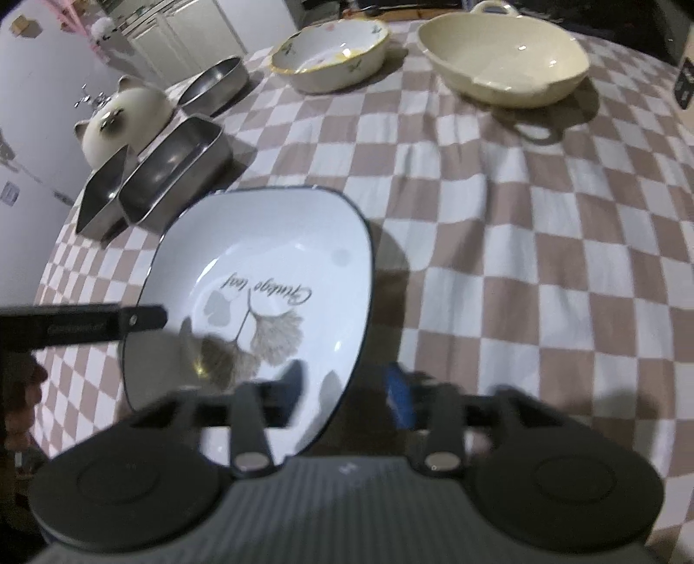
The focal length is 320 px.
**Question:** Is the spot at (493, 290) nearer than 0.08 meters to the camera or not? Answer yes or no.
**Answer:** no

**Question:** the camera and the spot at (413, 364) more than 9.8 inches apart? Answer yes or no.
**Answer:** no

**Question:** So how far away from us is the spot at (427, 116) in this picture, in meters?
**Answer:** 0.238 meters

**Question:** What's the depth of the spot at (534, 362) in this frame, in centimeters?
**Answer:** 14.8 centimeters

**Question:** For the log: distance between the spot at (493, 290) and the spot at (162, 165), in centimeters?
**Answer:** 36.3 centimeters

